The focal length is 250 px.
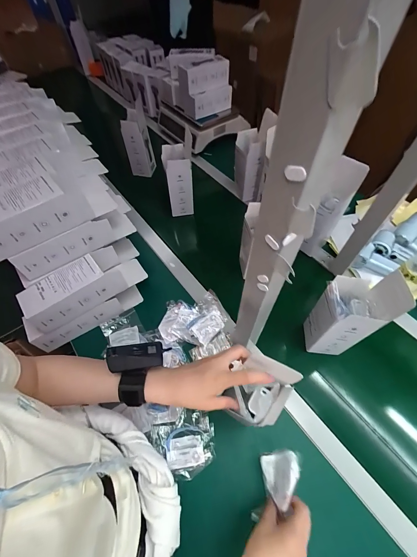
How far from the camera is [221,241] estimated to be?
38.78 inches

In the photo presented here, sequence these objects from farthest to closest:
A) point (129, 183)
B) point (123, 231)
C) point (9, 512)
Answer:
point (129, 183) → point (123, 231) → point (9, 512)

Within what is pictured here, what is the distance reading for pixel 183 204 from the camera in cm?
77.0

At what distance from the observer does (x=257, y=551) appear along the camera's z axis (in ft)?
1.06

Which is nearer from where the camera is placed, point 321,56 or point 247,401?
point 321,56

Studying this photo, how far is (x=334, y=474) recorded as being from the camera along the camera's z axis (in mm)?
447

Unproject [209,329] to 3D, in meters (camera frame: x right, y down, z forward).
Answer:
(0.001, 0.117, 0.573)

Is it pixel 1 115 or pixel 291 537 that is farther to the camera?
pixel 1 115

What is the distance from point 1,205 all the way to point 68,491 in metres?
0.45

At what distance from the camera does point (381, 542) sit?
39.0 centimetres

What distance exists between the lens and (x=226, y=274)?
1.00m

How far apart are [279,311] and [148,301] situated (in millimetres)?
479

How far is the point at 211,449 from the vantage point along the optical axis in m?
0.47

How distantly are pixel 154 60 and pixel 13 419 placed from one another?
151.4 centimetres

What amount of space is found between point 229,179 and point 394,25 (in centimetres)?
82.2

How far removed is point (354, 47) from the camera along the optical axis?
0.12m

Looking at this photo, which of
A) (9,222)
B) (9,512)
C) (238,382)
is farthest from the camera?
(9,222)

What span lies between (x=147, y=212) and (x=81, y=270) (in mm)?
482

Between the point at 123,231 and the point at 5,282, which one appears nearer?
the point at 123,231

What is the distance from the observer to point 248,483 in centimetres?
48.8

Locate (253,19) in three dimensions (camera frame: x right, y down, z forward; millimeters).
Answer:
(264, -1529, 1467)

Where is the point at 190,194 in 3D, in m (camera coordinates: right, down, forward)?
(-0.055, -0.252, 0.746)

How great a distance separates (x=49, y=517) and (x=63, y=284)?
1.324ft
